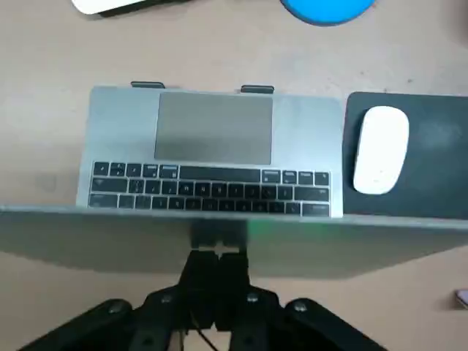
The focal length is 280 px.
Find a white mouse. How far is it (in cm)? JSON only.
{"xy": [382, 146], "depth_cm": 34.9}
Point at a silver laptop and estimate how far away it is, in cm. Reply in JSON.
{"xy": [171, 153], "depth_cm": 32.5}
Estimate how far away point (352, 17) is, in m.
0.34
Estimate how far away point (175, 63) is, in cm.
35.9
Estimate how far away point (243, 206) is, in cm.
31.9
